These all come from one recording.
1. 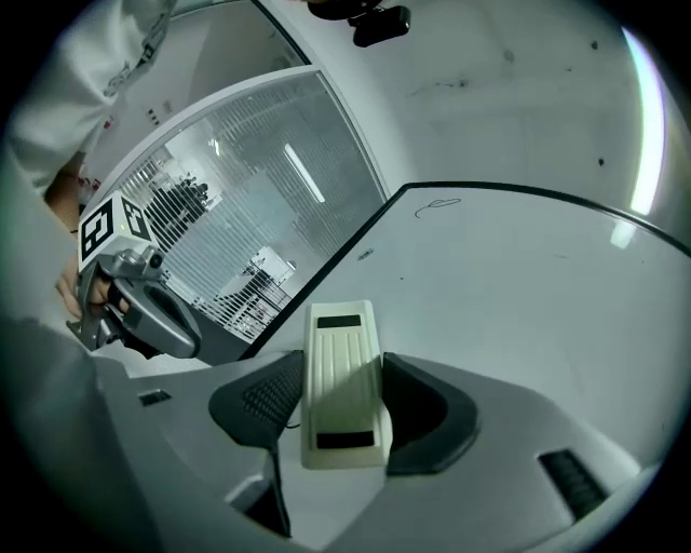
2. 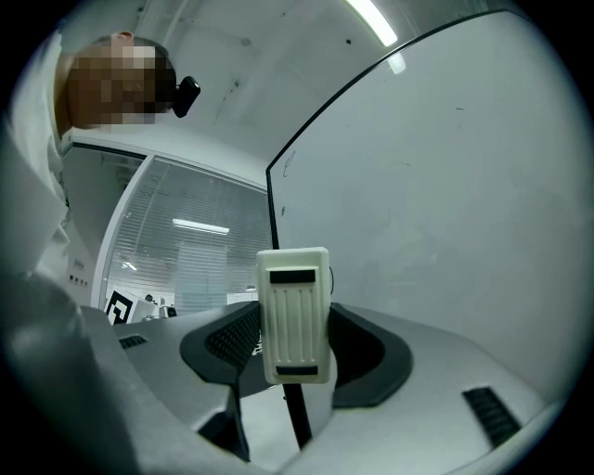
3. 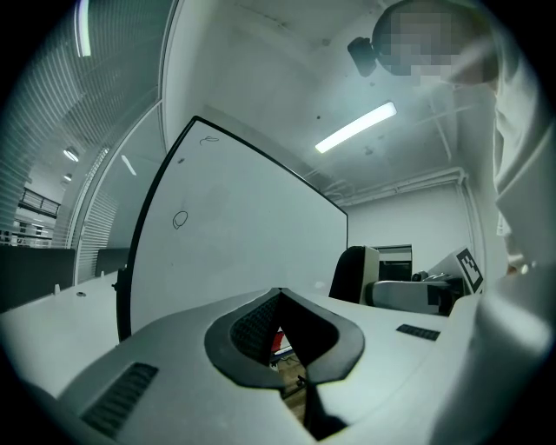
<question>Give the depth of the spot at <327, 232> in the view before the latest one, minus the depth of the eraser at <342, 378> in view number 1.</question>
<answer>13.2 cm</answer>
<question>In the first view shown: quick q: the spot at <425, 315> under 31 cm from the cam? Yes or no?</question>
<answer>yes</answer>
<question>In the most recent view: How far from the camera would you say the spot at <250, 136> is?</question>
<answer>242.6 cm</answer>
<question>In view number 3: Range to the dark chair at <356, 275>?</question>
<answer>10.6 cm</answer>
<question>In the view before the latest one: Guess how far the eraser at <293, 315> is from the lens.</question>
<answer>9.0 cm</answer>
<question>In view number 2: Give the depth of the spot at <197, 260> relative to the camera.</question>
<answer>74.4 cm</answer>
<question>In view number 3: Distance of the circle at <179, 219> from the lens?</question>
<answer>33.2 cm</answer>
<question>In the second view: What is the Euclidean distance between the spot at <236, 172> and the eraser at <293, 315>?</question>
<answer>148.2 cm</answer>
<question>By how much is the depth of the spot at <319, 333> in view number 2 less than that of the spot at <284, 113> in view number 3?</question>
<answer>192.3 cm</answer>
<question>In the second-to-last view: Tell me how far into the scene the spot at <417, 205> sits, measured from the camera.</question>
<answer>13.2 cm</answer>
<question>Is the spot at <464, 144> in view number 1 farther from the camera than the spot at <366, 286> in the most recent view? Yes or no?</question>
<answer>yes</answer>
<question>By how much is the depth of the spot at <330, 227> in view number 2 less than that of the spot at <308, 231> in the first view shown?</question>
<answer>68.4 cm</answer>
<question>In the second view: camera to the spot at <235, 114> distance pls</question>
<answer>148.7 cm</answer>
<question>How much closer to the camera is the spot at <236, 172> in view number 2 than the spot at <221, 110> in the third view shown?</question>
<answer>74.3 cm</answer>
